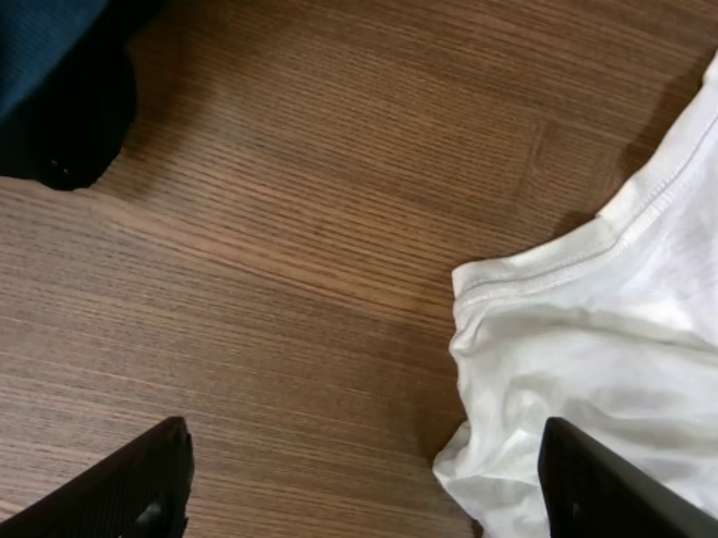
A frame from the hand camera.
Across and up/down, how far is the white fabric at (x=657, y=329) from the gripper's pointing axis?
Right 0.133 metres and down 0.050 metres.
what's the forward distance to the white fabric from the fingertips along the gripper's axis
Around 0.117 metres.
